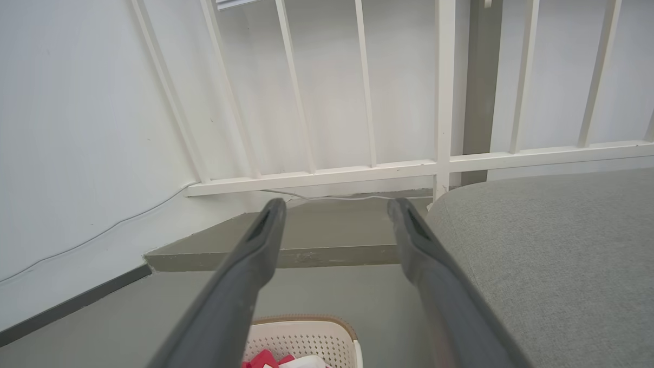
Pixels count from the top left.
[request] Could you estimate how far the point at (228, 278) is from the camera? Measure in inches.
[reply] About 2.9 in.
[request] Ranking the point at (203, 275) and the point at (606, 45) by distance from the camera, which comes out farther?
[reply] The point at (203, 275).
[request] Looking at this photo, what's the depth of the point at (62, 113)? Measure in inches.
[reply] About 27.6 in.
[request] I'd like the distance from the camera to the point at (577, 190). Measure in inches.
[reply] About 14.9 in.
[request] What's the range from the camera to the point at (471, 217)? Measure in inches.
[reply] About 16.0 in.
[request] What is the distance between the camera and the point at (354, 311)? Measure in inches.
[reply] About 26.1 in.
